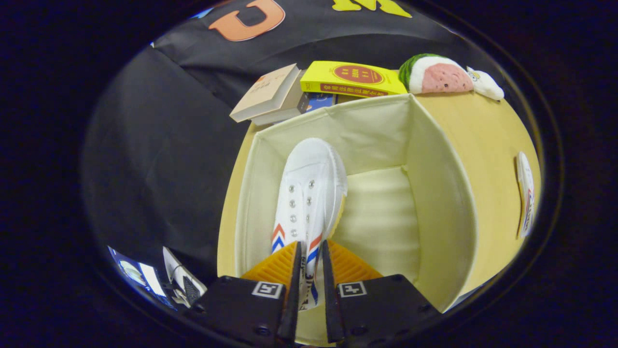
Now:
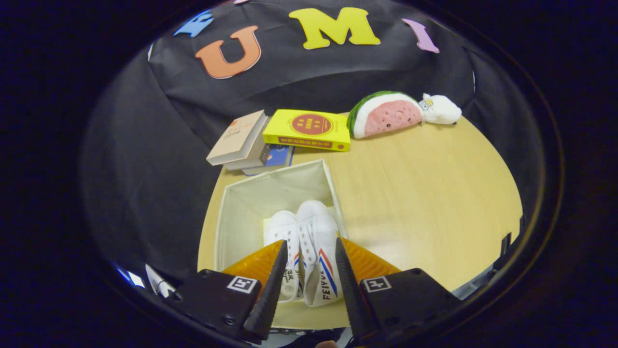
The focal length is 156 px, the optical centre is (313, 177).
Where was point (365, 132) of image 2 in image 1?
[423, 87]
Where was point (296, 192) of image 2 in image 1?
[360, 141]
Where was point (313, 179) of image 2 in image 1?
[392, 121]
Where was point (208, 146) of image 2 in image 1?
[231, 106]
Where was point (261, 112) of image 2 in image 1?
[293, 65]
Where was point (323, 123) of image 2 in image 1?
[371, 74]
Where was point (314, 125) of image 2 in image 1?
[362, 75]
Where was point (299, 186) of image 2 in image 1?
[367, 133]
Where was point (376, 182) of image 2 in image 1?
hidden
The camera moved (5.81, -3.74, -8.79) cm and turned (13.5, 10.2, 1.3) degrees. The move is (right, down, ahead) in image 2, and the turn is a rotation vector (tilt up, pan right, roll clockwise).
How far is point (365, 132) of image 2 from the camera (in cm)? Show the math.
Match in image 1: (423, 87)
Lens distortion: too large to triangulate
Depth ≈ 45.3 cm
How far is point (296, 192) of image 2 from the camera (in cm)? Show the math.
Match in image 1: (360, 141)
Lens distortion: too large to triangulate
Depth ≈ 29.5 cm
